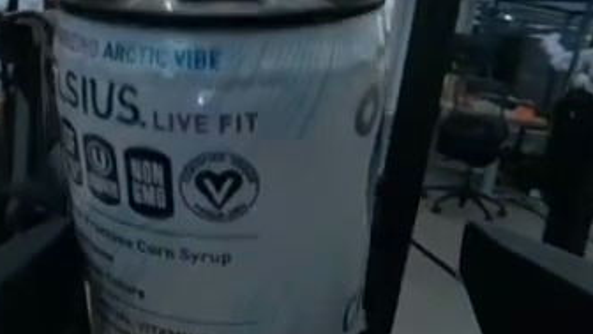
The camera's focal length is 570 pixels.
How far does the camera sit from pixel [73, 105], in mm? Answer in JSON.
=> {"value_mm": 84}
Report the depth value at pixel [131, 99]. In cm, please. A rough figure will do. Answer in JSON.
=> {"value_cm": 8}
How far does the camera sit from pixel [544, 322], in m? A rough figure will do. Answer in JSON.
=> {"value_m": 0.09}
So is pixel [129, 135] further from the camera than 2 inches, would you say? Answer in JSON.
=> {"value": true}
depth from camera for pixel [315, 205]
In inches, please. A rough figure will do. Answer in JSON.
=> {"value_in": 4}
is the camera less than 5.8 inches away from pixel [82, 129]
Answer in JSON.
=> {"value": true}
